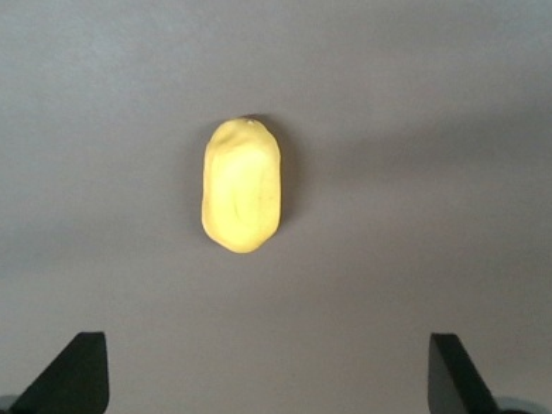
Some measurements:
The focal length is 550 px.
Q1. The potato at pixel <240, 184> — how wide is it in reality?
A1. About 5.2 cm, judging by the image.

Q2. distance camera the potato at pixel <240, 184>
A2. It's roughly 34.9 cm from the lens.

